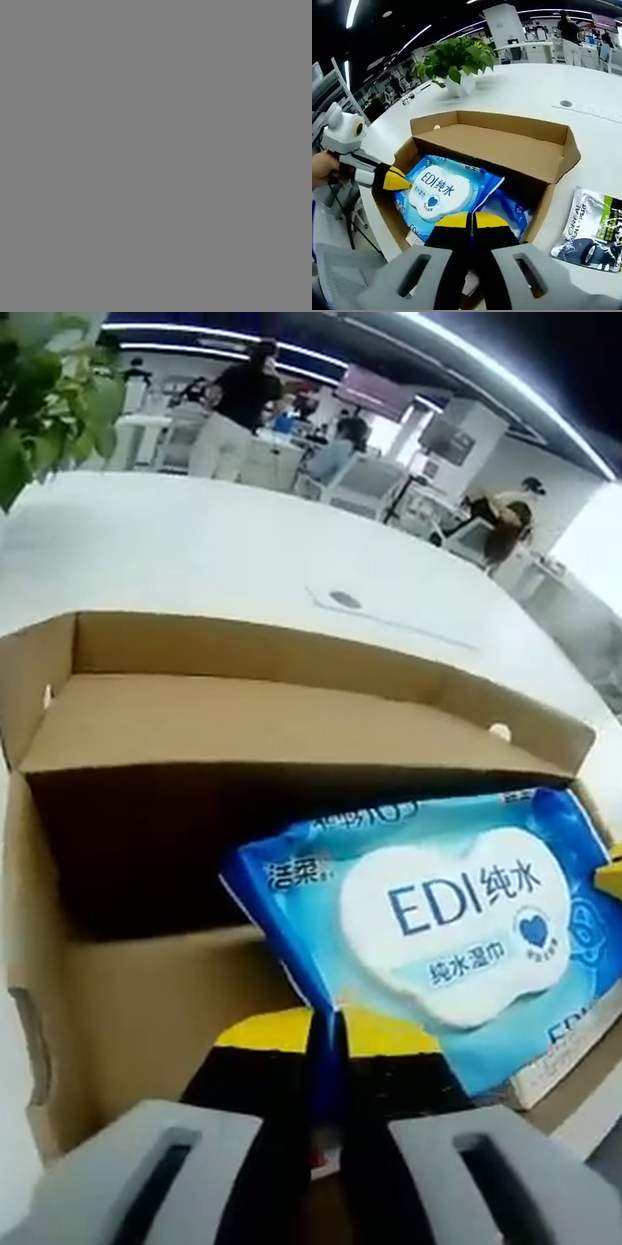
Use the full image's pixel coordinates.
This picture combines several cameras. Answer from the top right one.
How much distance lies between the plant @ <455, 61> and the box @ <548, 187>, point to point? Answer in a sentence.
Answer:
The box @ <548, 187> lies at a distance from the plant @ <455, 61> of about 54.4 cm.
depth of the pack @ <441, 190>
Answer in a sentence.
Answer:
The z-distance from the camera to the pack @ <441, 190> is 16.3 cm.
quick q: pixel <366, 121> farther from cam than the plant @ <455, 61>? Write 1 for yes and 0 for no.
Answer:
1
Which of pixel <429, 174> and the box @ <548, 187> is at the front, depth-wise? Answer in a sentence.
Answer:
Of pixel <429, 174> and the box @ <548, 187>, the shallower in depth is the box @ <548, 187>.
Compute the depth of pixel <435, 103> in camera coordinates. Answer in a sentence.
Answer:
Pixel <435, 103> appears at a camera distance of 69.6 cm.
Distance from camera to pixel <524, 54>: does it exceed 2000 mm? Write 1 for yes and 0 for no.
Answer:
1
